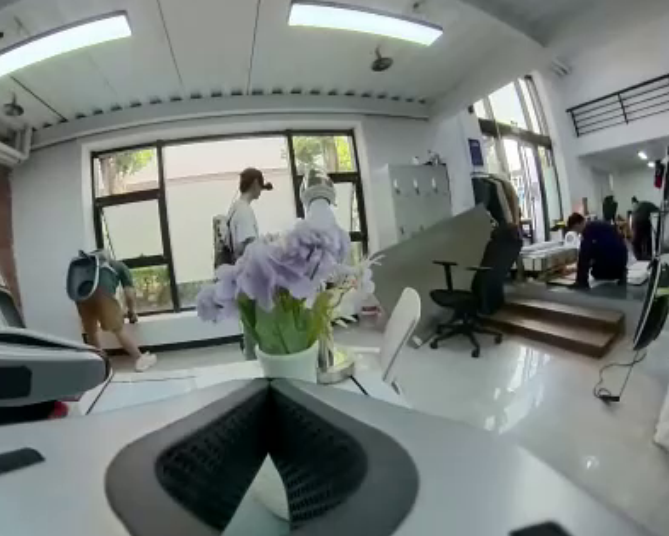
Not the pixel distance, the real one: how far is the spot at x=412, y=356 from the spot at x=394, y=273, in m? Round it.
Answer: approx 0.83 metres
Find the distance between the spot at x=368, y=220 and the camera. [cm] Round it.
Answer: Its depth is about 351 centimetres.
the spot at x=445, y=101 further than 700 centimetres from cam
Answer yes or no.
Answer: no
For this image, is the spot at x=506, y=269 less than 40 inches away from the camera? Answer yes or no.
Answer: no
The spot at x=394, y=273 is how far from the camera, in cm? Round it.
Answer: Roughly 266 centimetres from the viewpoint.
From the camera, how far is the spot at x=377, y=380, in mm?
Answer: It's about 537 millimetres away.
